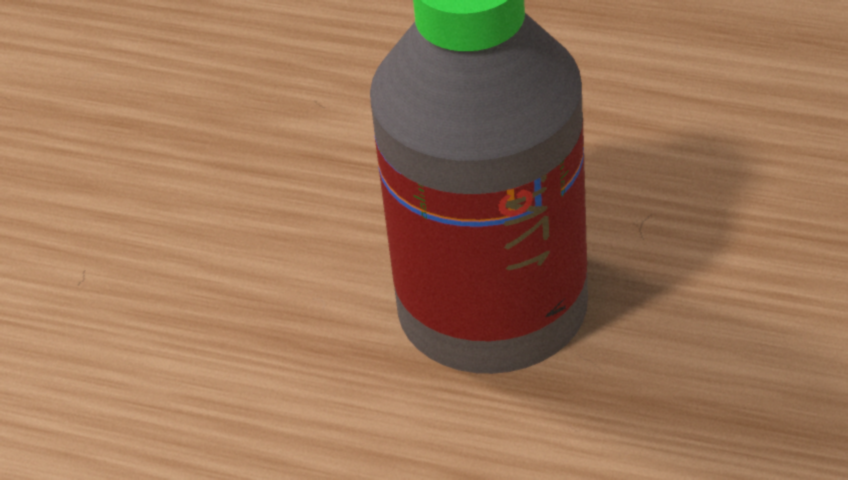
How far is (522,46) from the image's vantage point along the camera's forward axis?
550mm

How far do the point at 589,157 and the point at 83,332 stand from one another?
176 mm

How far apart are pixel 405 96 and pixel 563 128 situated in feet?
0.145

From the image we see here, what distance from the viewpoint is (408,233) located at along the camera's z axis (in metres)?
0.585

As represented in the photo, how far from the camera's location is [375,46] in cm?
72.5

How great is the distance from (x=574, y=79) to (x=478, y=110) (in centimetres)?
3.4

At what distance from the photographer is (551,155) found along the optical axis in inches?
22.07

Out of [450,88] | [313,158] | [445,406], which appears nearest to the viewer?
[450,88]

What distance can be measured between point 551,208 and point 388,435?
0.086 metres

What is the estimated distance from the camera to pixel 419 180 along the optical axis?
563mm

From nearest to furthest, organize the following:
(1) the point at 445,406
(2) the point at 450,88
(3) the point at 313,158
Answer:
(2) the point at 450,88, (1) the point at 445,406, (3) the point at 313,158

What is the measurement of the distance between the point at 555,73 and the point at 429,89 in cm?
3.6

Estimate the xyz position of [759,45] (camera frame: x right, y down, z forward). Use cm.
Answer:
(11.7, -6.8, 70.9)

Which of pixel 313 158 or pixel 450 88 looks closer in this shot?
pixel 450 88

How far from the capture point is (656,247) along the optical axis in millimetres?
646

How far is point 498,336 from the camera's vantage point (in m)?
0.603

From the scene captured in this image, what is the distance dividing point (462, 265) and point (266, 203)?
113mm

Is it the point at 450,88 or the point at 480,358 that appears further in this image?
the point at 480,358

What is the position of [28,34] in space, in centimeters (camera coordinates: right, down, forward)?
(-14.5, -7.5, 74.5)

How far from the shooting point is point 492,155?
0.551 metres

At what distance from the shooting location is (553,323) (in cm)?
60.8

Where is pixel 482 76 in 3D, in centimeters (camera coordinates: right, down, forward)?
(1.6, -4.4, 54.6)
